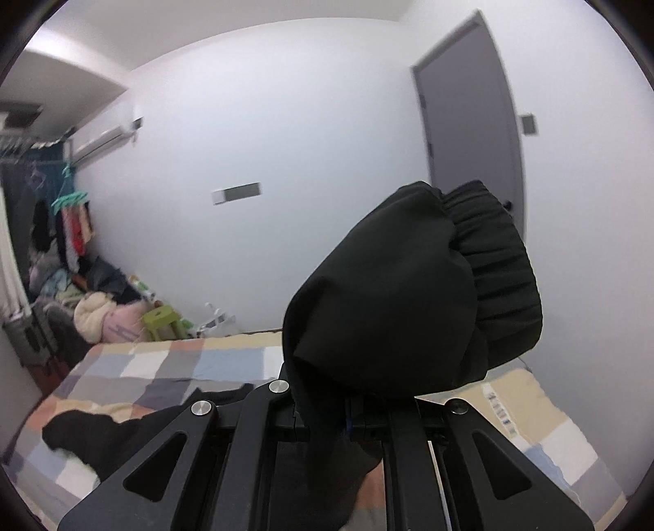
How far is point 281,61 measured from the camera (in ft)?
4.414

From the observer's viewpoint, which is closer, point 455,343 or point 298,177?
point 455,343

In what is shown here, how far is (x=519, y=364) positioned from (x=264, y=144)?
5.907ft

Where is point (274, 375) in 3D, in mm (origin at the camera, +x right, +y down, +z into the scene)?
(-147, 296, 674)

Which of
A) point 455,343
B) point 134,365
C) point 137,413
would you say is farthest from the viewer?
point 134,365

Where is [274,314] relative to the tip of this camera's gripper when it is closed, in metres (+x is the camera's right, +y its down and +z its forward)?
(-0.390, 0.279, 1.758)

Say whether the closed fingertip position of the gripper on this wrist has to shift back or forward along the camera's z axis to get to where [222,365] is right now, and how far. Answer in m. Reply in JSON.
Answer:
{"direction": "forward", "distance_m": 0.606}

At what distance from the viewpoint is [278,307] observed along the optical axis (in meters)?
1.873

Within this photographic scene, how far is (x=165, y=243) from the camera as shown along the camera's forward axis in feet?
5.376

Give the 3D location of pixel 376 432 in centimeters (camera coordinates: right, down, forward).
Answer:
(1.6, 5.1, 6.7)

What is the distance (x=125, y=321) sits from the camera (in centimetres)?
139.0

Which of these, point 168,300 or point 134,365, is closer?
point 134,365

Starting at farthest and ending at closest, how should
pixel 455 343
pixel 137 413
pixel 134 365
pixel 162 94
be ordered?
pixel 162 94 → pixel 134 365 → pixel 137 413 → pixel 455 343

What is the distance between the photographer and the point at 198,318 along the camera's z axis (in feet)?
6.021

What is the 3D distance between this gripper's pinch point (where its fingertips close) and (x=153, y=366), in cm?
92.5

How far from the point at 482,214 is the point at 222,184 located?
5.882ft

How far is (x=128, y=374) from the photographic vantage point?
0.669m

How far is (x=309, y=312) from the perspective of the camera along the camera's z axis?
0.075 metres

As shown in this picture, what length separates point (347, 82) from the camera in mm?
1437

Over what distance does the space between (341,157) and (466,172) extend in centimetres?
84.0

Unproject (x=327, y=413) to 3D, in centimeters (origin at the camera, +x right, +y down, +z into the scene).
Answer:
(0.1, 4.7, 7.6)

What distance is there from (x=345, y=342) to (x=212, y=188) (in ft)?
5.947

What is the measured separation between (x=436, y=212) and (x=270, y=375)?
0.711m

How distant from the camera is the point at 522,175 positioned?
78.6 centimetres

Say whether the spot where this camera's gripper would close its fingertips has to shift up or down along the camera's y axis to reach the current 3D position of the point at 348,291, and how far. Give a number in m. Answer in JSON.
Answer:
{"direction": "up", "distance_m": 0.031}

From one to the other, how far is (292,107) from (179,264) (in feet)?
4.661

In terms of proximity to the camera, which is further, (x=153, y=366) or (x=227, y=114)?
(x=227, y=114)
